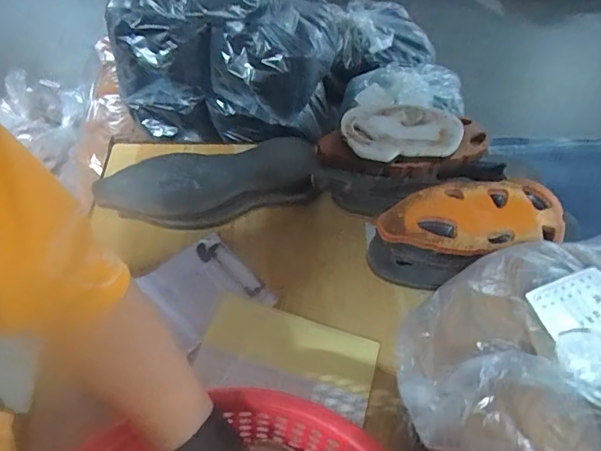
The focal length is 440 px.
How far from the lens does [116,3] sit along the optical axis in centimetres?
66.5

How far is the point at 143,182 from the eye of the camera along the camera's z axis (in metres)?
0.632

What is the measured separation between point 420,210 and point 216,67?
1.281ft

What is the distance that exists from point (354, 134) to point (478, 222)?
194 mm

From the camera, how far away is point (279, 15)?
691 millimetres

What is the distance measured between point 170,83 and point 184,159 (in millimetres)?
157

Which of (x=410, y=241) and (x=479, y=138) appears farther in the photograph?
(x=479, y=138)

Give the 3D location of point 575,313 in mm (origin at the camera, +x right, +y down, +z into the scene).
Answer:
(194, 62, 311)

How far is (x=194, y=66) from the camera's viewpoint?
2.306 ft

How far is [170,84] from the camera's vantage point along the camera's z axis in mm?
725

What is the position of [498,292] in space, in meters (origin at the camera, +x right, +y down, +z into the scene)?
(0.149, 0.050, 0.331)

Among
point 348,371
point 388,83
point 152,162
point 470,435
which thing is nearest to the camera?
point 470,435

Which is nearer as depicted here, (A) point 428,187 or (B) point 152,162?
(A) point 428,187

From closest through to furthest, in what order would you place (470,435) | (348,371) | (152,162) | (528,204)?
1. (470,435)
2. (348,371)
3. (528,204)
4. (152,162)

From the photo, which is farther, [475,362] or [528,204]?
[528,204]

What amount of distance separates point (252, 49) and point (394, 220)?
34.8 centimetres

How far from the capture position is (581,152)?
1.545 metres

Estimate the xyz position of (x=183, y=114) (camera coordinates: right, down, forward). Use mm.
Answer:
(-206, -194, 773)

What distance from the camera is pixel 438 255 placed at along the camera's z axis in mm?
553

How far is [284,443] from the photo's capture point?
400 millimetres

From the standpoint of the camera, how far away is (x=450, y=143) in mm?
556

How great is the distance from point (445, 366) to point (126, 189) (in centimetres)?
47.9

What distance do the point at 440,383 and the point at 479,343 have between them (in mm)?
60
